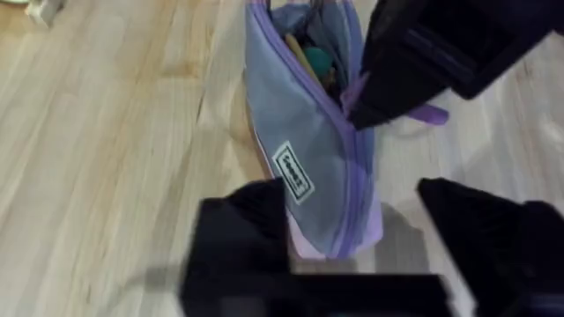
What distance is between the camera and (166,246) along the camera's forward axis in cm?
25.8

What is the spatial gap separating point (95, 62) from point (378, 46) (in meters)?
0.311

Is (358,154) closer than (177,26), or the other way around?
(358,154)

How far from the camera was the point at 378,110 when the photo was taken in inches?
5.25

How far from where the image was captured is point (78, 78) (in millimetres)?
312

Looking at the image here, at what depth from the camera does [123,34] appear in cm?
33.5

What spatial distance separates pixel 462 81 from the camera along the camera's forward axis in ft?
0.313

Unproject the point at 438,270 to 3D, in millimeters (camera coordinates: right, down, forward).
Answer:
(130, 89, 261)

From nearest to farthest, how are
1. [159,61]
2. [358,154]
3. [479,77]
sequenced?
[479,77], [358,154], [159,61]

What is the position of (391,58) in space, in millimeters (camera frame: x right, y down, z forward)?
(36, -33, 103)

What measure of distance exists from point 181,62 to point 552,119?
14.87 inches

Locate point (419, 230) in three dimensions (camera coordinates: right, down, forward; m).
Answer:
(0.120, 0.058, 0.273)

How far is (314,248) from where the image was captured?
0.745 ft

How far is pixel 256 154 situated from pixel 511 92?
0.889ft

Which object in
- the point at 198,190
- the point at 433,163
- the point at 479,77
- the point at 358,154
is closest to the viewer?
the point at 479,77

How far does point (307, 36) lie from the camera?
30.9 cm

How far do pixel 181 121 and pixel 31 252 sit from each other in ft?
0.517

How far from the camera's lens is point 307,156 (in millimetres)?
217

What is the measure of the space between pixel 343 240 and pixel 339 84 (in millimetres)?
139

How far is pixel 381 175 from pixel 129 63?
10.54 inches

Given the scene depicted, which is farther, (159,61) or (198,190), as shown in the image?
(159,61)

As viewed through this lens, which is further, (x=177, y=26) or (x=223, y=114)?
(x=177, y=26)

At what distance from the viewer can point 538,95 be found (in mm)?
331
